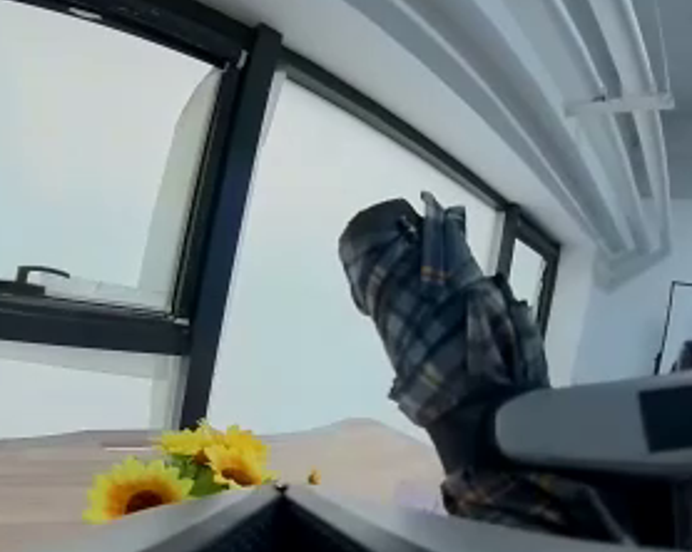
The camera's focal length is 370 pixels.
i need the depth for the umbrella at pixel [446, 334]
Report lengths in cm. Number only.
14.8
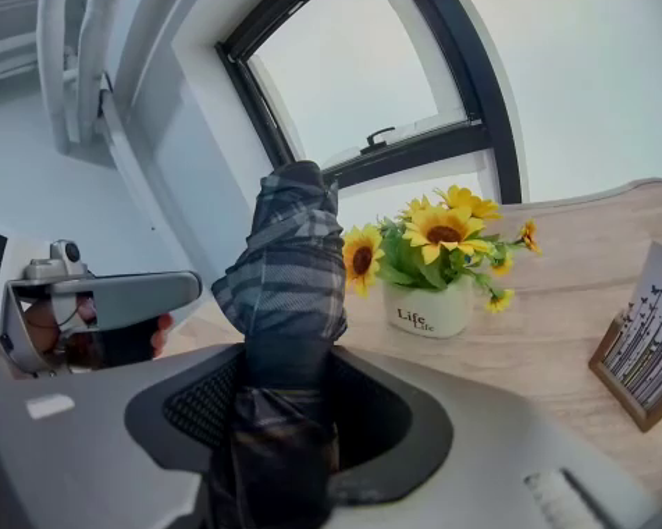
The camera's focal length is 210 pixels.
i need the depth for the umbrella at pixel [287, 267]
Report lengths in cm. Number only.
10.0
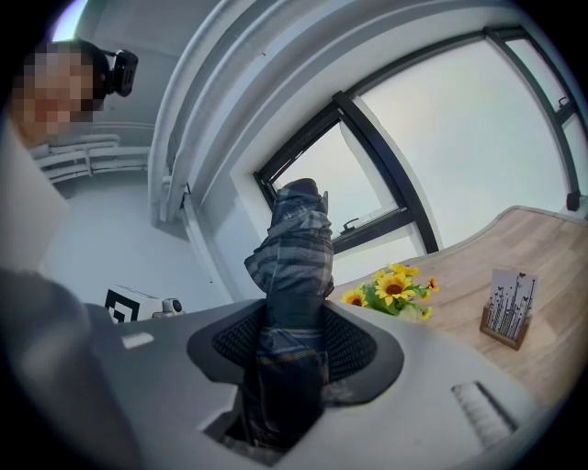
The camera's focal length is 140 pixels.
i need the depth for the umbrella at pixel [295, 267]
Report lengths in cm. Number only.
9.1
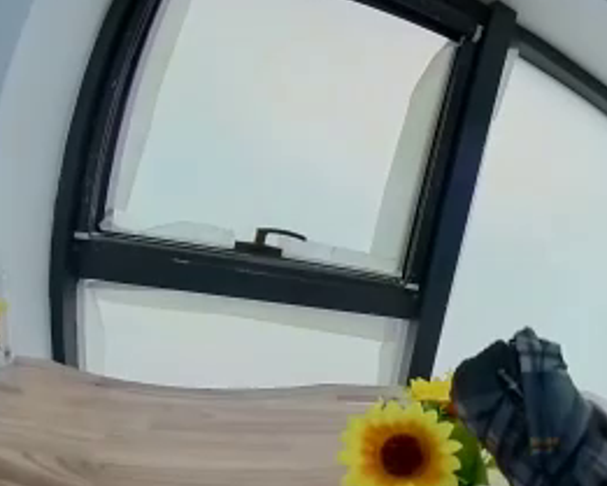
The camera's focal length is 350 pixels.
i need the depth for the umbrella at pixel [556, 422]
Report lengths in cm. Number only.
10.9
